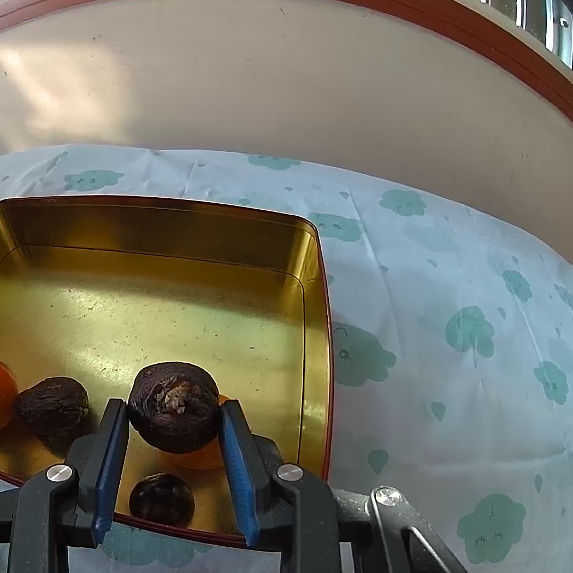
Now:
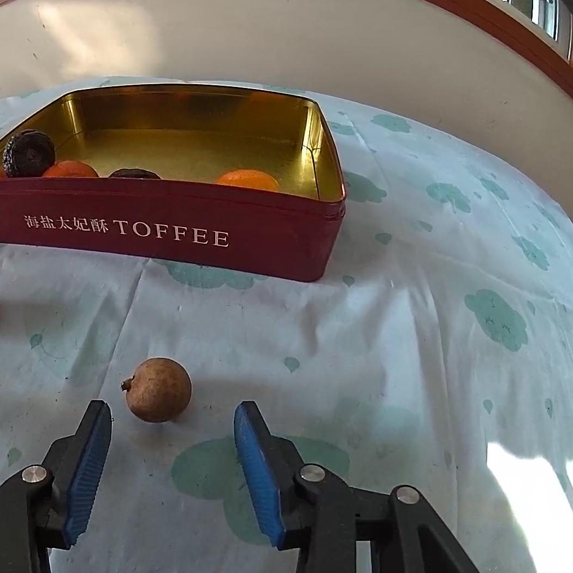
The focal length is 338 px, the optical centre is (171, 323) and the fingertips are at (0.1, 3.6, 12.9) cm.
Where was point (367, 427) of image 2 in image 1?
out of view
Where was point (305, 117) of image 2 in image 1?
[298, 242]
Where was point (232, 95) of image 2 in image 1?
[207, 213]
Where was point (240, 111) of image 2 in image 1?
[216, 231]
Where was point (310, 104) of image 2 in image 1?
[304, 226]
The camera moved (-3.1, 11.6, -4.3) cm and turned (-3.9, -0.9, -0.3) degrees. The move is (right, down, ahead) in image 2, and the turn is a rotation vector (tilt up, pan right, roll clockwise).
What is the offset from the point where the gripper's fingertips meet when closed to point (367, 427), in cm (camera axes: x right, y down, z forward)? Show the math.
Match in image 1: out of view, so can't triangulate
Estimated depth: about 12.2 cm
Right of the camera: about 8.4 cm
Down from the camera: about 4.5 cm
From the fingertips = (right, down, depth) - fingertips = (8.4, 4.5, 12.2) - (0.1, 3.6, 12.9) = (8.3, 0.9, -0.7) cm
Between the fingers? no
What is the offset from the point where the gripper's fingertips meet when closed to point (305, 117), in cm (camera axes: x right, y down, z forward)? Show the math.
Match in image 1: (298, 242)
Lens distortion: too large to triangulate
Estimated depth: about 23.4 cm
Right of the camera: about 11.5 cm
Down from the camera: about -17.7 cm
From the fingertips = (right, down, depth) - fingertips = (11.5, -17.7, 23.4) - (0.1, 3.6, 12.9) = (11.4, -21.3, 10.5) cm
Between the fingers? no
